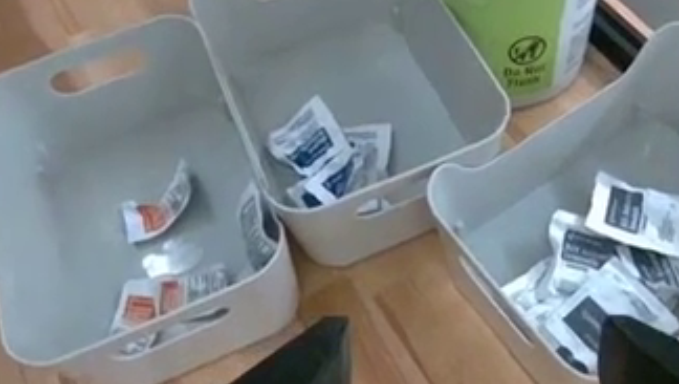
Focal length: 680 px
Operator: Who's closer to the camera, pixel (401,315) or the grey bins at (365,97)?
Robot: Pixel (401,315)
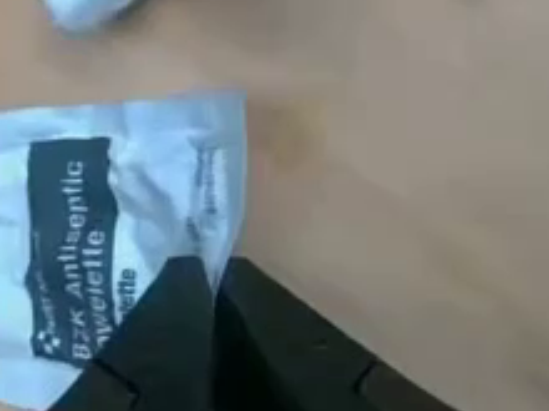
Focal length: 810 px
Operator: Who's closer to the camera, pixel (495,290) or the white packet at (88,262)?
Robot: Pixel (495,290)
